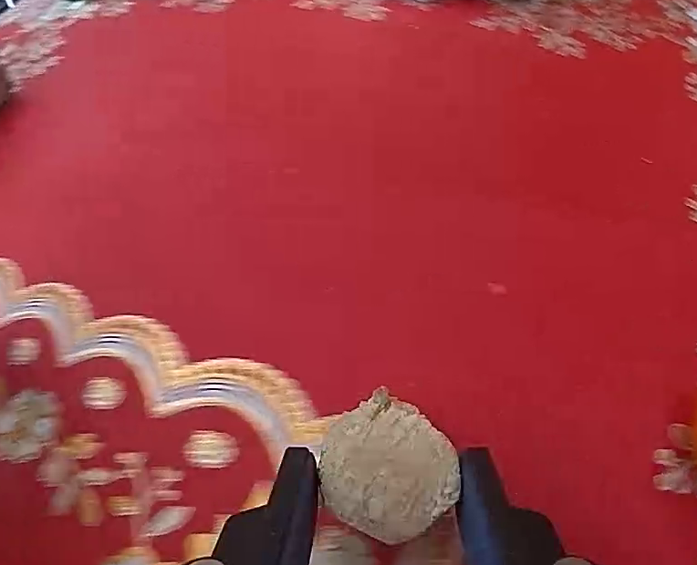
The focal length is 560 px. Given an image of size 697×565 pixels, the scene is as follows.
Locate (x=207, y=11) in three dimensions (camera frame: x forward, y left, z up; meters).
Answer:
(0.321, 0.090, 0.173)

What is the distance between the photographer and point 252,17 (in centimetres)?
30.4

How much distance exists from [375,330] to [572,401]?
61 millimetres

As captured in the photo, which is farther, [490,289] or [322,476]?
[490,289]

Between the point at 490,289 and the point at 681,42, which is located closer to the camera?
the point at 490,289

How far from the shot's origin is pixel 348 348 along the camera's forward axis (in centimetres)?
16.4

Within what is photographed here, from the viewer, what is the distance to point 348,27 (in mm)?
280

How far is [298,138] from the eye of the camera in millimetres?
226

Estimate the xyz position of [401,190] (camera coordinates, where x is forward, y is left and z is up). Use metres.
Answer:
(0.200, -0.019, 0.033)

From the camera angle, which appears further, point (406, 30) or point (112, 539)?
point (406, 30)

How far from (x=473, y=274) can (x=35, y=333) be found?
0.515 feet

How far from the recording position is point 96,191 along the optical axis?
0.743 feet

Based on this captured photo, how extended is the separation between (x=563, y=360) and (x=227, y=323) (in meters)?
0.103

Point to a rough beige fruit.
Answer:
(390, 466)

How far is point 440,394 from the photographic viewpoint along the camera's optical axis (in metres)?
0.152

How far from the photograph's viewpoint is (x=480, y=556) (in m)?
0.085

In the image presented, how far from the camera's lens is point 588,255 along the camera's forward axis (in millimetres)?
173
